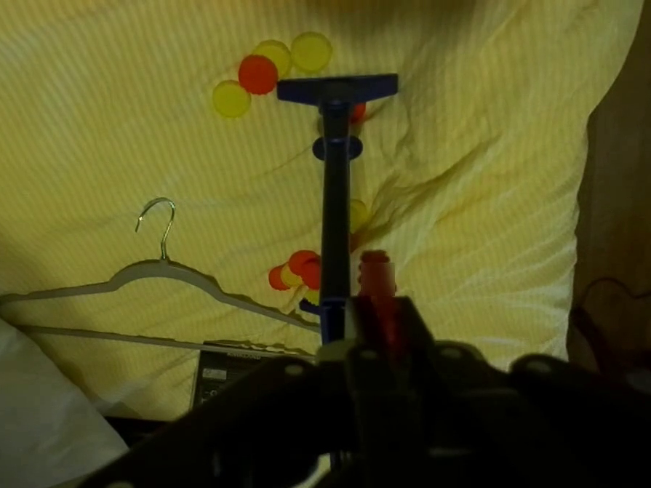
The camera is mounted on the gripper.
Input: How much jaw opening does the orange-red chip near (x=257, y=68) require? Round it. Tell me briefly.
Output: Best guess: 3 cm.
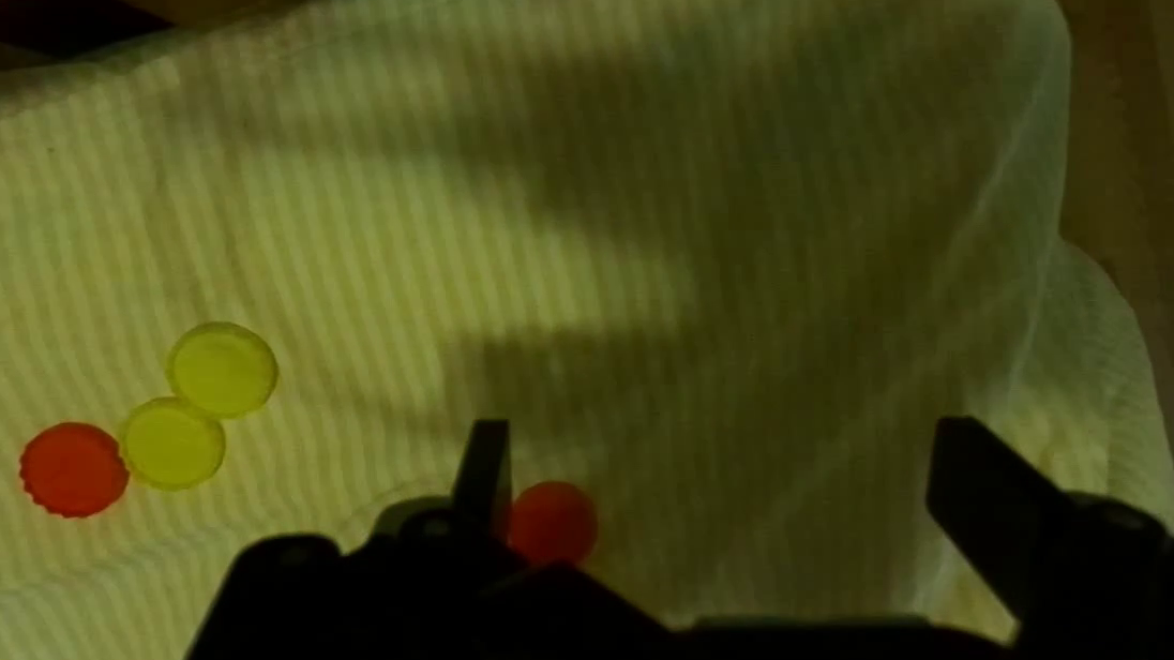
Input: How much jaw opening does the yellow chip near (x=171, y=441) require? Round it. Tell me briefly.
Output: Best guess: 3 cm.
